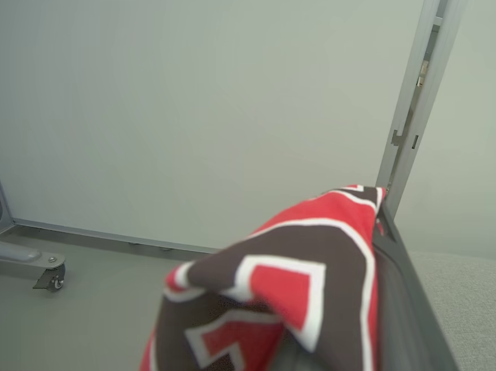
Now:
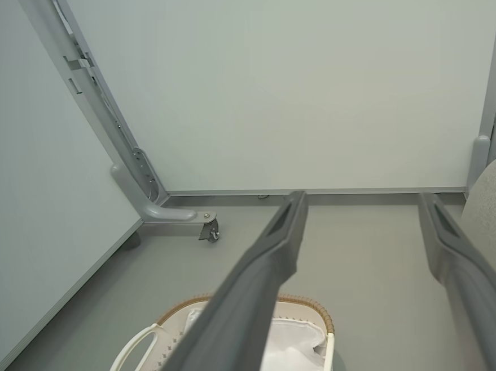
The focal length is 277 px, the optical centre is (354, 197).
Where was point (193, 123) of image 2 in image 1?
[64, 151]
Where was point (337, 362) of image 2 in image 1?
out of view
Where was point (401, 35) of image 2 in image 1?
[305, 123]
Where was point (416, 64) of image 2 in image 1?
[316, 150]
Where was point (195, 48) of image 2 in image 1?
[86, 78]
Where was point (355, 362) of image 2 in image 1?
out of view
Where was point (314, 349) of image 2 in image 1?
out of view
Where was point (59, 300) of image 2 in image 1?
out of view
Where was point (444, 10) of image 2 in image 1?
[346, 113]
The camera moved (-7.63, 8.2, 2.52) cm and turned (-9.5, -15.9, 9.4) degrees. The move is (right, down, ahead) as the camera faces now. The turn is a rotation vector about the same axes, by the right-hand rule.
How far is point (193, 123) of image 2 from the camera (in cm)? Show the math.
Match in image 1: (64, 151)
Lens distortion: too large to triangulate
Depth by eye ≈ 78.6 cm
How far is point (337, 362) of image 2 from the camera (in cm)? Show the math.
Match in image 1: out of view, so can't triangulate
Depth by eye ≈ 52.9 cm
